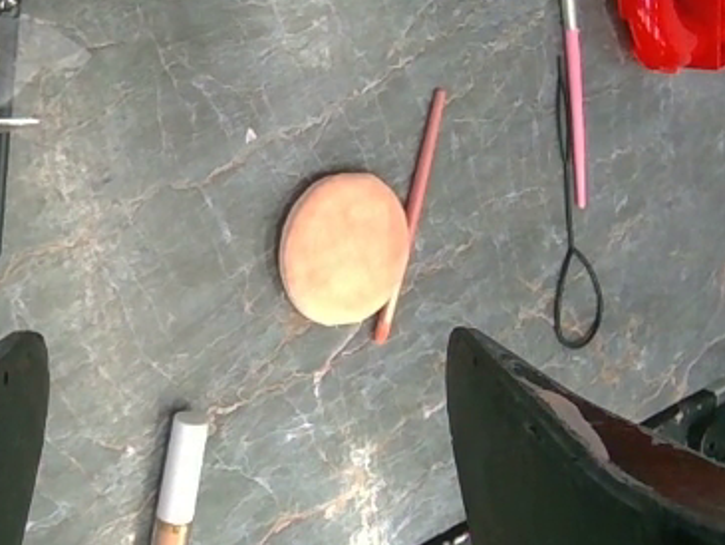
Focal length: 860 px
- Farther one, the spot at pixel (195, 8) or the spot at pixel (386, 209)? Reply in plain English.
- The spot at pixel (386, 209) is the more distant one.
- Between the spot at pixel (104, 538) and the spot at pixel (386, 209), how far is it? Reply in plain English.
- I'd say 16.1cm.
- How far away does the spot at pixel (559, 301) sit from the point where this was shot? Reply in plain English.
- Roughly 43.1cm from the viewpoint.
